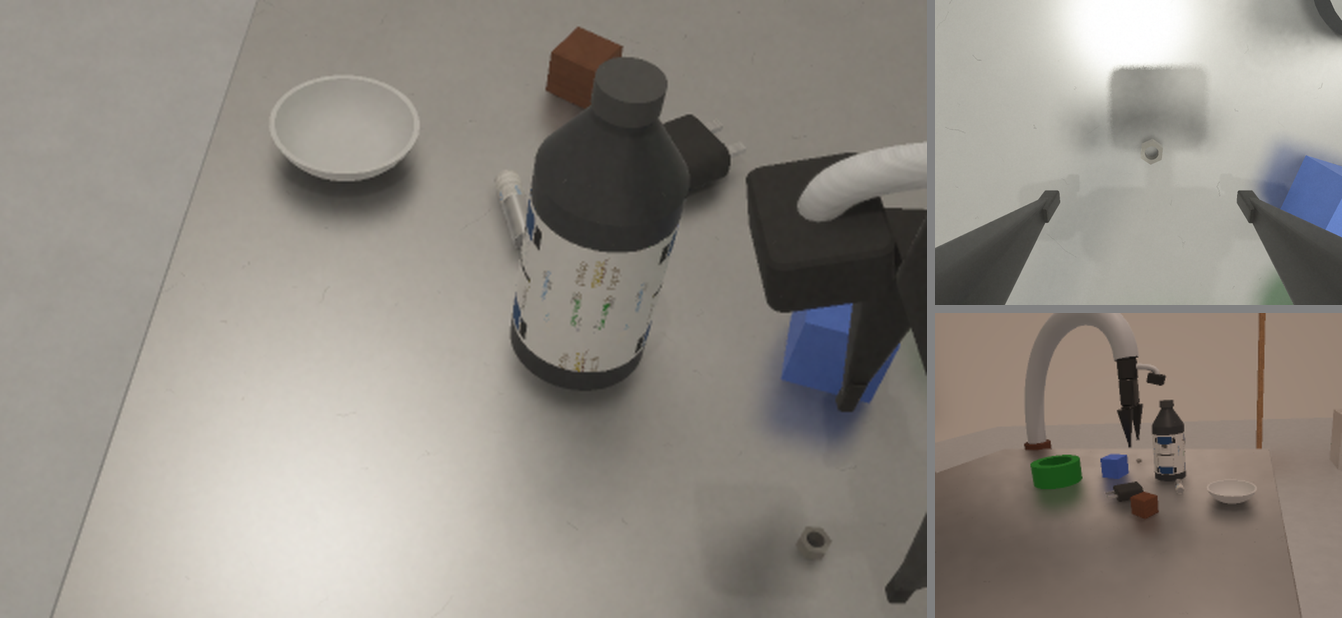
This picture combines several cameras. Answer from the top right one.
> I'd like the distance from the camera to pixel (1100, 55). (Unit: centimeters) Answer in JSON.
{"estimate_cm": 18.6}
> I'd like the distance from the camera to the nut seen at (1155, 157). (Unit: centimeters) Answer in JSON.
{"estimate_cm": 19.7}
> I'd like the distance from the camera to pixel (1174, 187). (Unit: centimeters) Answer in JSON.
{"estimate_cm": 20.8}
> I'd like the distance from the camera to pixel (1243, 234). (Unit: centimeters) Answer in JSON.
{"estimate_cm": 21.7}
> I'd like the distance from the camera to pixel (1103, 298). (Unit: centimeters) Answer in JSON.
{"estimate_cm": 23.2}
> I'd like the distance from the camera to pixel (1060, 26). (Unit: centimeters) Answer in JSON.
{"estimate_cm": 18.2}
